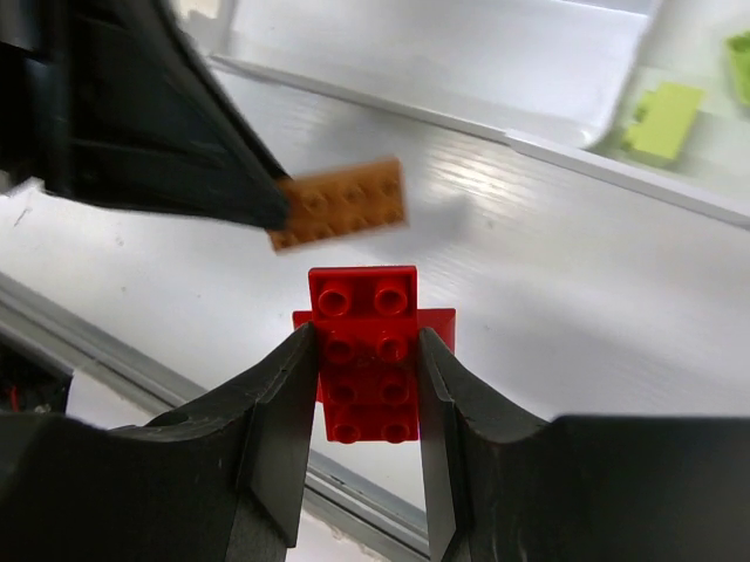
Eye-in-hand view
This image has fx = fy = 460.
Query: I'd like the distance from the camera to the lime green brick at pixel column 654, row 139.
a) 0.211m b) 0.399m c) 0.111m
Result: a
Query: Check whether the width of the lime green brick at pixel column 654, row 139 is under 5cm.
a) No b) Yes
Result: b
